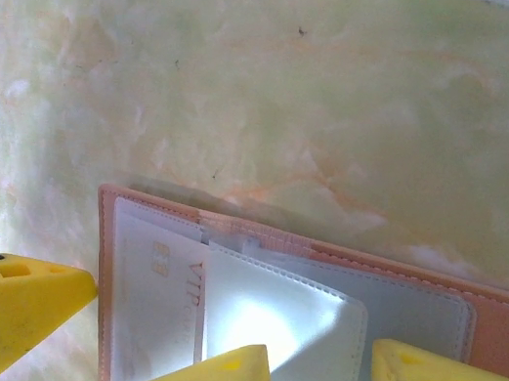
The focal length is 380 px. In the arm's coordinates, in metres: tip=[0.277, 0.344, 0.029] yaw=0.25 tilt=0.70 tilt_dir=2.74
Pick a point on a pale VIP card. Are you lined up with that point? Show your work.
Pale VIP card: at (158, 263)
Spot straight below the gripper: (339, 346)
Gap right in the picture ≈ -0.073 m
Gap up in the picture ≈ 0.017 m
Picture right, in the arm's axes = (cos(yaw), sin(yaw)) = (cos(0.25), sin(0.25)) = (0.969, 0.247)
Picture up, in the arm's axes = (-sin(yaw), cos(yaw)) = (-0.247, 0.969)
Move = gap right × picture right + gap up × picture up = -0.073 × (0.969, 0.247) + 0.017 × (-0.247, 0.969) = (-0.075, -0.002) m
New position = tip + move = (0.277, 0.344) + (-0.075, -0.002) = (0.202, 0.342) m
Distance to move = √((-0.075)² + (-0.002)²) = 0.075 m
Lined up (within 0.02 m)? 0.075 ≥ 0.02, so no
